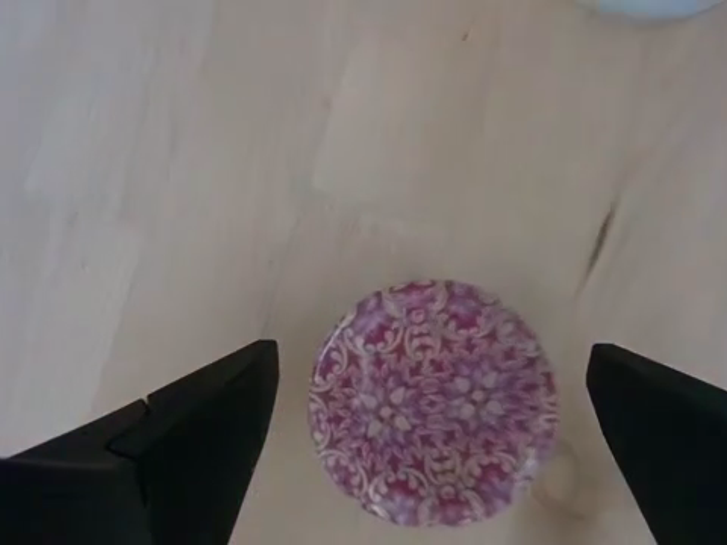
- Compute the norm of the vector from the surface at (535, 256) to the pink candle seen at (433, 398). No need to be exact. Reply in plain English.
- Straight line: 7 centimeters.
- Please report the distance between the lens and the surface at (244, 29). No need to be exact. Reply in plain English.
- It's 17 centimeters away.
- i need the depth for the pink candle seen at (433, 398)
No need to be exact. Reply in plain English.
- Around 11 centimeters.
